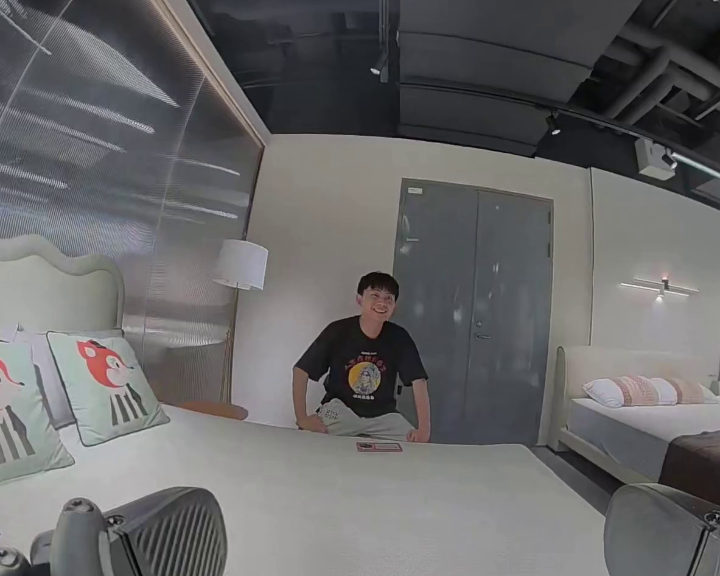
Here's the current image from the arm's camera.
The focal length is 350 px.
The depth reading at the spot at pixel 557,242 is 2.84 m.
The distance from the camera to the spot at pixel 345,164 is 3.13 m.
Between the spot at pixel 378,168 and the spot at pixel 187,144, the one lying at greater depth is the spot at pixel 378,168.
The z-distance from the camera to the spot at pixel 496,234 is 2.91 m.
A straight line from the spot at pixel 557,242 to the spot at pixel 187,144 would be 3.14 m long.
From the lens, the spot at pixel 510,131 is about 2.69 m away.
